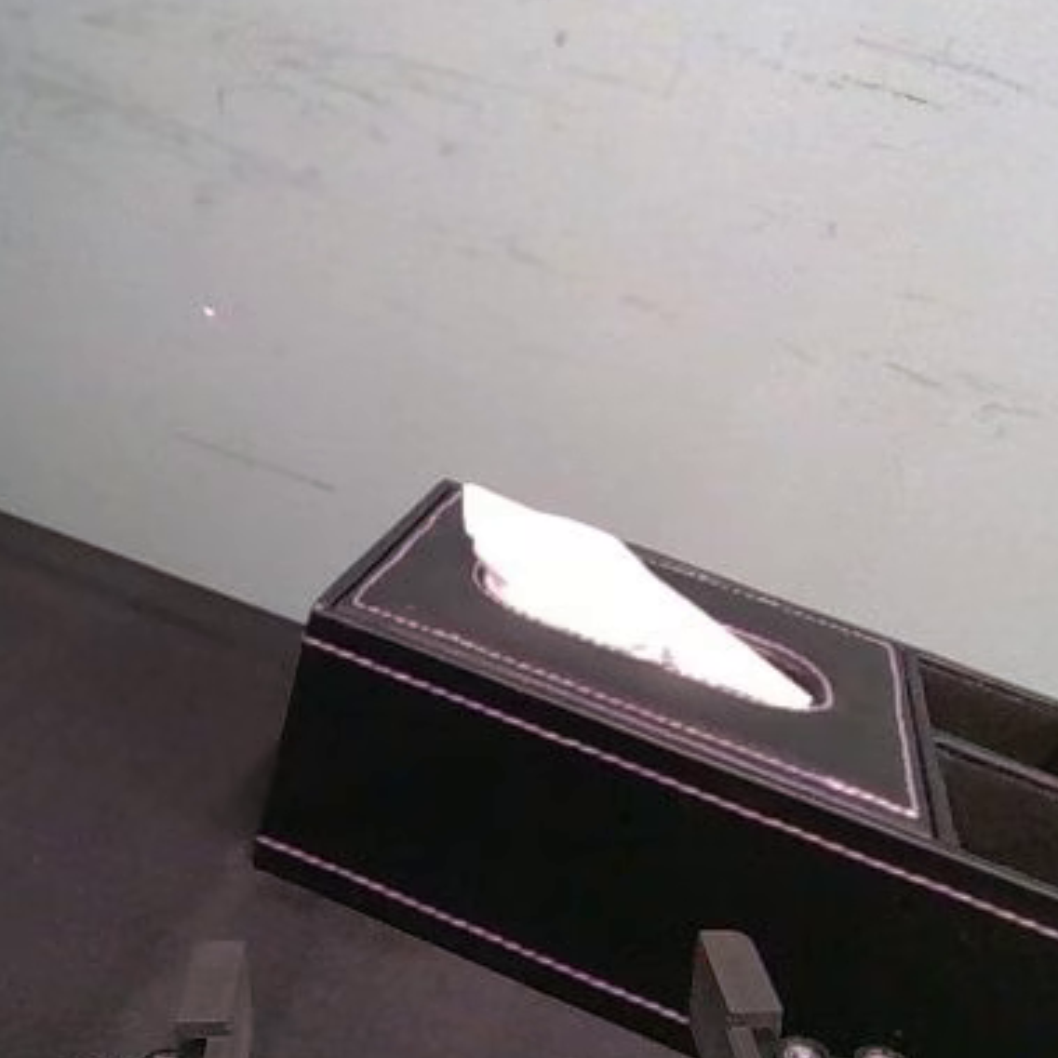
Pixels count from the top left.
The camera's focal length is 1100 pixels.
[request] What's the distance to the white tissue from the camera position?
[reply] Roughly 32.8 cm
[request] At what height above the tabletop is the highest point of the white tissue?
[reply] Roughly 11.3 cm
